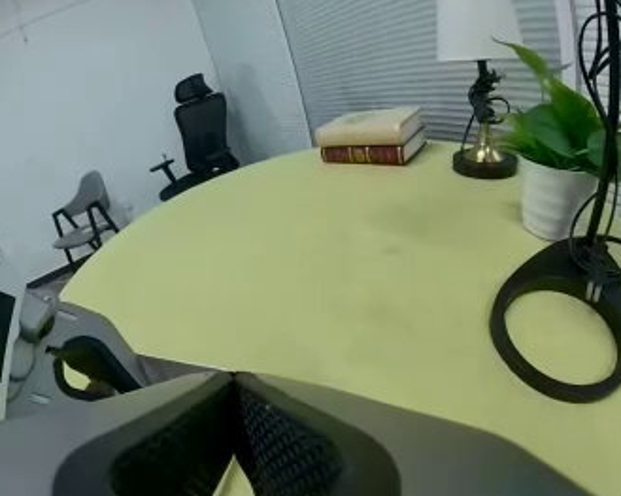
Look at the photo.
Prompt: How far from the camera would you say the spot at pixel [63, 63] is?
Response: Approximately 1.399 m

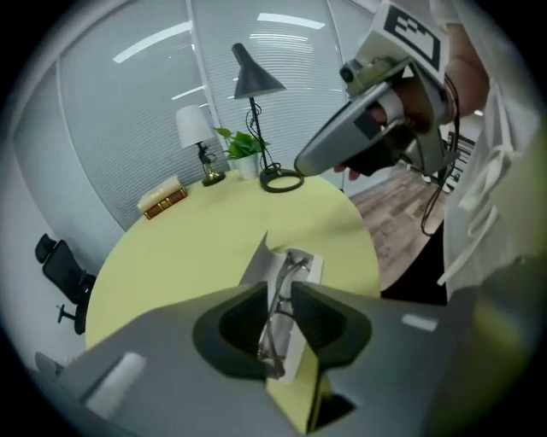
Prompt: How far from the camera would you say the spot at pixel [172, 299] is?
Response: Approximately 0.177 m

